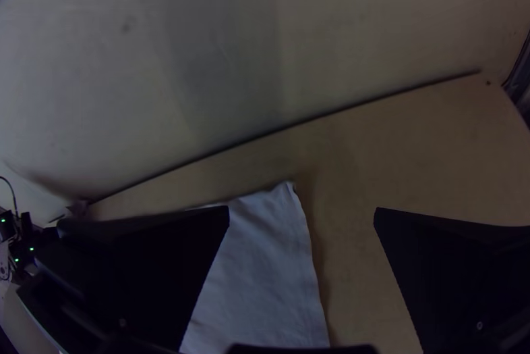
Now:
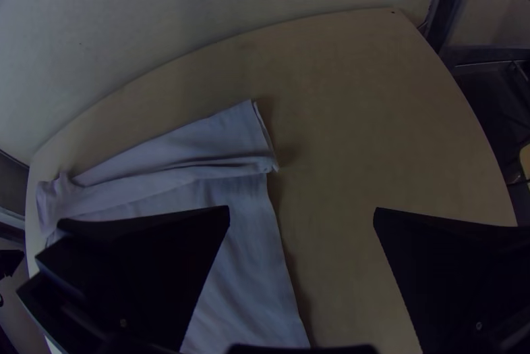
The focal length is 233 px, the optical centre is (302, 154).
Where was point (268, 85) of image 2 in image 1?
[330, 254]
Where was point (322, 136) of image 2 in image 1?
[408, 334]
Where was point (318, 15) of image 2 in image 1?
[392, 98]
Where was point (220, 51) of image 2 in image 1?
[244, 168]
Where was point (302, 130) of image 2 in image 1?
[382, 329]
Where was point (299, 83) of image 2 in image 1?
[379, 252]
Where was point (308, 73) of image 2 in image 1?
hidden
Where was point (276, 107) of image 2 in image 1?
[345, 295]
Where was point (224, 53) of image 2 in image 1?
[251, 173]
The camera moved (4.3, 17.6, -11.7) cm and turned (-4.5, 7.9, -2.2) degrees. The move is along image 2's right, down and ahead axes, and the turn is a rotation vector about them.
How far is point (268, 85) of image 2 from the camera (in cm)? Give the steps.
Match in image 1: (330, 254)
Lens distortion: too large to triangulate
Depth ~ 32.3 cm
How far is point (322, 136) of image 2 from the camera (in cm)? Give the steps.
Match in image 1: (408, 334)
Lens distortion: too large to triangulate
Depth ~ 28.6 cm
